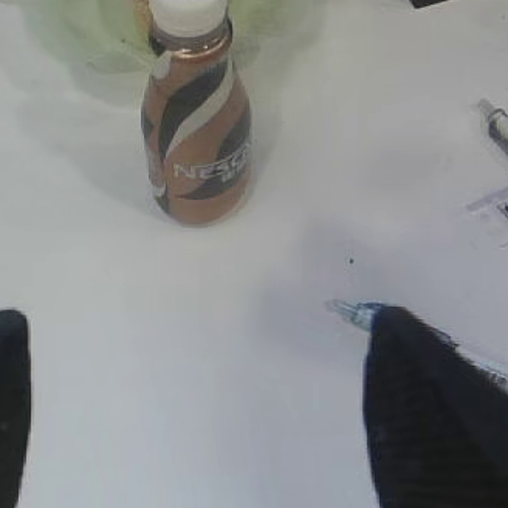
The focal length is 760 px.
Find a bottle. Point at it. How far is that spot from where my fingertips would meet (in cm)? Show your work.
Where the fingertips would meet: at (198, 363), depth: about 12.0 cm
Bottle: at (194, 106), depth: about 34.9 cm
Forward = object depth - fingertip depth = 34.9 - 12.0 = 22.9 cm
Right of the fingertips: about 0.2 cm
Down from the fingertips: about -5.8 cm
Distance = sqrt(forward^2 + right^2 + down^2) = sqrt(22.9^2 + 0.2^2 + (-5.8)^2) = 23.6 cm
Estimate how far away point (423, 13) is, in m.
0.514
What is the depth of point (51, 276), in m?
0.422
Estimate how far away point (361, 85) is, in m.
0.483
